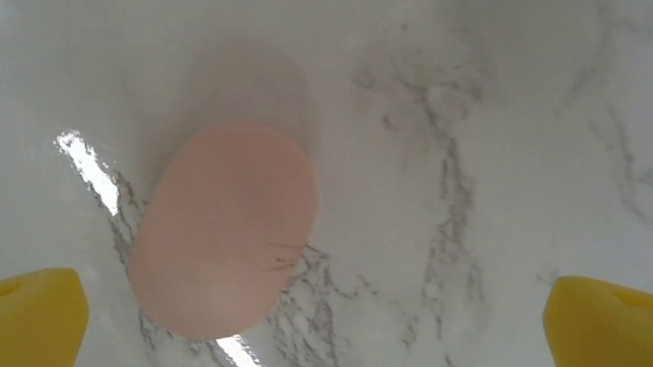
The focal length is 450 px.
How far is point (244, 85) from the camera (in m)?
0.13
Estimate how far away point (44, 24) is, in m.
0.12
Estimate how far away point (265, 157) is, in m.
0.11
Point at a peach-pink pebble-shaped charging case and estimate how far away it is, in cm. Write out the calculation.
Position in the image: (223, 232)
Edges: (178, 332), (270, 129)
Apparent size = √((270 − 178)² + (332 − 129)²) = 223 px
Actual size ≈ 5.9 cm
Distance from the camera = focal length × actual size / apparent size = 450 × 5.9 / 223 = 11.9 cm
